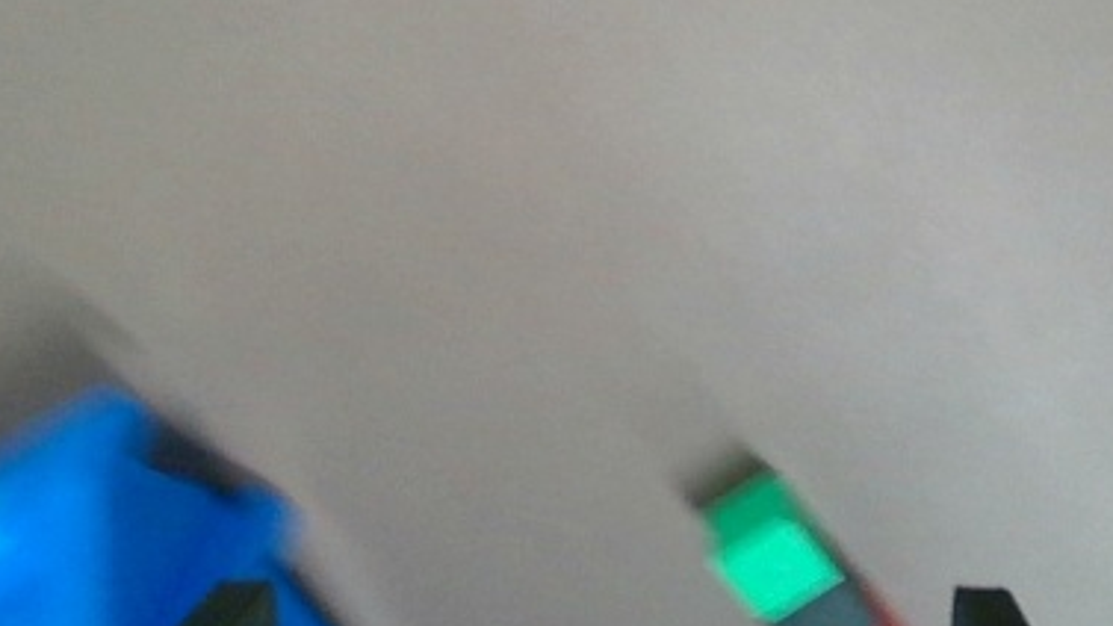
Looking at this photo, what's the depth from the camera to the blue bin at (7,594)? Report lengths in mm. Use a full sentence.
The distance from the camera to the blue bin at (7,594) is 445 mm.
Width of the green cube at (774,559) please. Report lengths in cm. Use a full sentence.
To fit around the green cube at (774,559), the fingers should spread 4.1 cm.
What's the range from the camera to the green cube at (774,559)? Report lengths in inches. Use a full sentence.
The z-distance from the camera to the green cube at (774,559) is 17.7 in.
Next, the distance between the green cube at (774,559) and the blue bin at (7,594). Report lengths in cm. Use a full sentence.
A straight line from the green cube at (774,559) to the blue bin at (7,594) would be 30.1 cm long.
